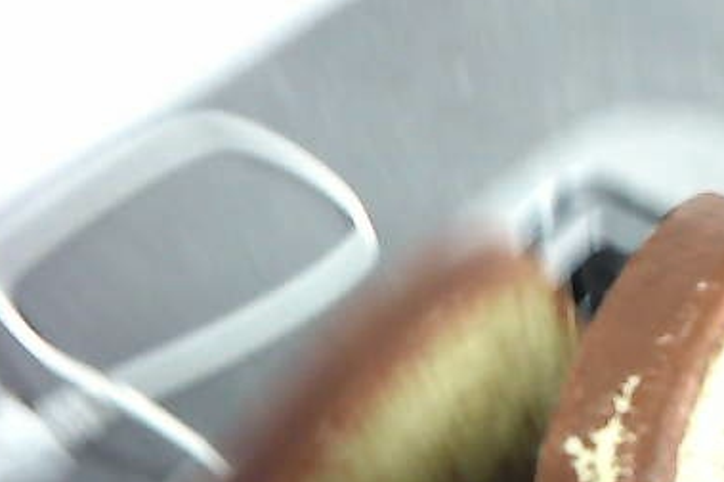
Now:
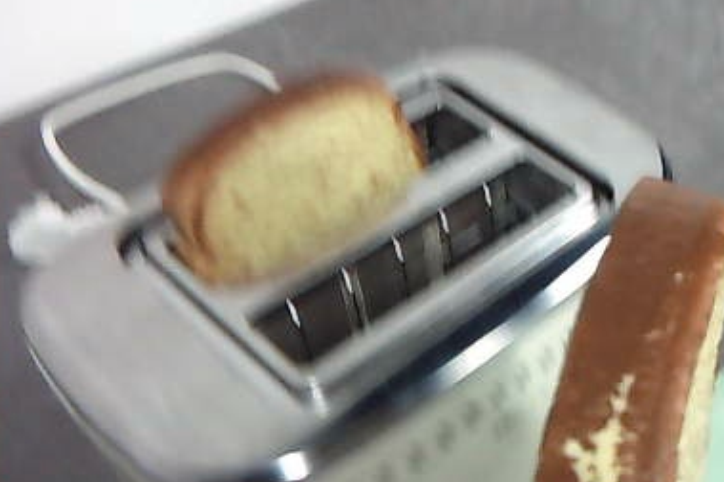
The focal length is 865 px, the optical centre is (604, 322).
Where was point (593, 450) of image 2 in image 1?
moved
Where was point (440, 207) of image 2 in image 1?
hidden
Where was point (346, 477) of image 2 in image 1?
out of view
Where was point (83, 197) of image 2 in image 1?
[61, 381]
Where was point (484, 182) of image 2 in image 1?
hidden
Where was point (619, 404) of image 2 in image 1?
moved
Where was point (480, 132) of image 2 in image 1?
hidden
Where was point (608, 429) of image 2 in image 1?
moved
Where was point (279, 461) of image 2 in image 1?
out of view
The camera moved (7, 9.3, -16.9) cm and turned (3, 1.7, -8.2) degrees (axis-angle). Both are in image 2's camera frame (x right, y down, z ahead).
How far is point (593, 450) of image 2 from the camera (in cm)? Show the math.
In image 1: it moved, so can't triangulate
Estimated depth ≈ 9.3 cm
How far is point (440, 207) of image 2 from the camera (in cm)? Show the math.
In image 1: hidden, so can't triangulate
Estimated depth ≈ 36.8 cm
